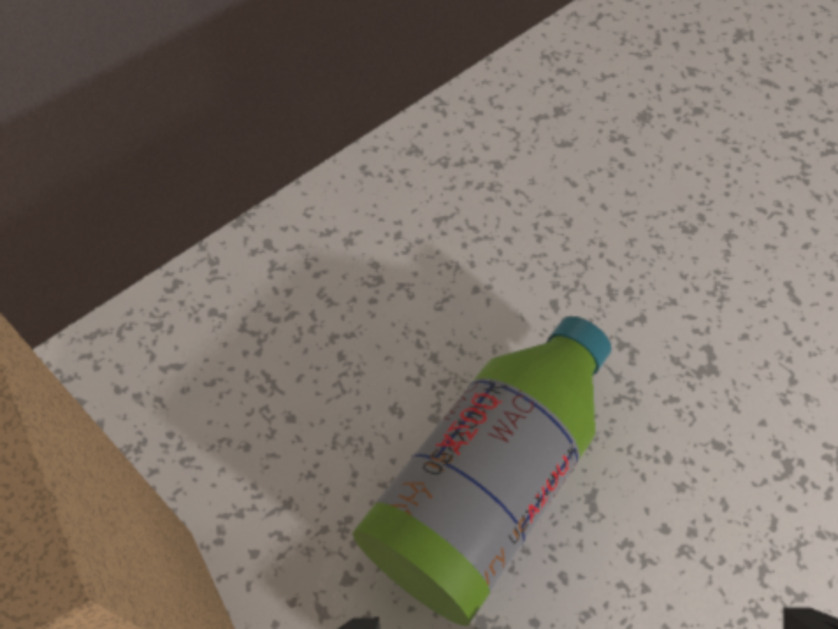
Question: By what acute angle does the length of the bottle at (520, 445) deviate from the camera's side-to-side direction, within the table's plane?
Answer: 53 deg.

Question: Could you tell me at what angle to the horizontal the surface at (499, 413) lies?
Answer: 12 deg.

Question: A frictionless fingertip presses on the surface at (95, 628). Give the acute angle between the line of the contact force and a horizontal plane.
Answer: 0 deg.

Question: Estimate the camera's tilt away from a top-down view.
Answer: 32 deg.

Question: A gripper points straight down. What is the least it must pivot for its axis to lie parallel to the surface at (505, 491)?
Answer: 62 deg.

